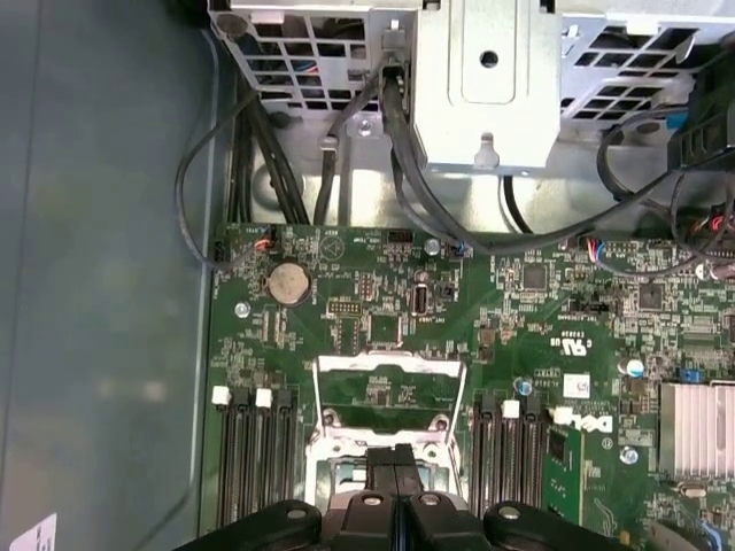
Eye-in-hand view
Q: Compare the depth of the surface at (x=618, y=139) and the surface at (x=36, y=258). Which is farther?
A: surface at (x=618, y=139)
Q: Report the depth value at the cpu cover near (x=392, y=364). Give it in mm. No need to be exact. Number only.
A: 218
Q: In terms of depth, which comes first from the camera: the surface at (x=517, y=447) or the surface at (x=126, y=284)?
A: surface at (x=126, y=284)
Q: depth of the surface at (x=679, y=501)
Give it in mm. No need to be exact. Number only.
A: 220
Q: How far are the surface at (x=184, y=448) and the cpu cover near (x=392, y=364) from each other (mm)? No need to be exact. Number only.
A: 105
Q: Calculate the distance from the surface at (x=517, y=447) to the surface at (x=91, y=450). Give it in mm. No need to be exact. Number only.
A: 179
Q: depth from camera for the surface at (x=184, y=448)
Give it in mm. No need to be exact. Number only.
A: 211
